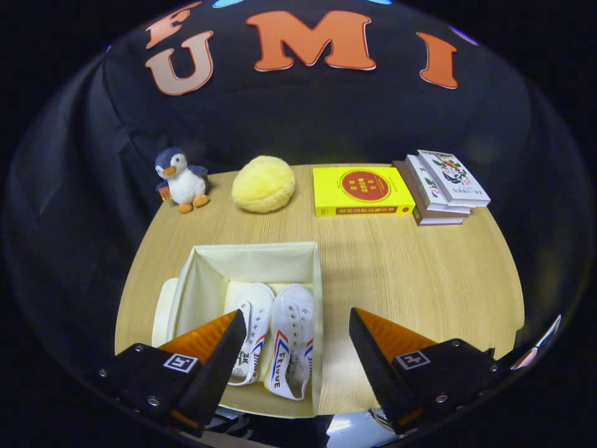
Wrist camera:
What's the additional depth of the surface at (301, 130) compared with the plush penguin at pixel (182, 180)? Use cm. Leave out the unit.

12.6

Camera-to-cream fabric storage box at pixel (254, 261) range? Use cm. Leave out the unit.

31.1

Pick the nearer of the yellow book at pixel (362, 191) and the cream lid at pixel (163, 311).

cream lid

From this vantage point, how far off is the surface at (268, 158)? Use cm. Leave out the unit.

55.3

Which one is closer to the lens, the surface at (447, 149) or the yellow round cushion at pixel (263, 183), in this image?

yellow round cushion at pixel (263, 183)

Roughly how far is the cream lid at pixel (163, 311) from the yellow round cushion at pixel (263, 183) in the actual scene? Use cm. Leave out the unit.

42.7

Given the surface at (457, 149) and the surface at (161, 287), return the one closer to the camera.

surface at (161, 287)

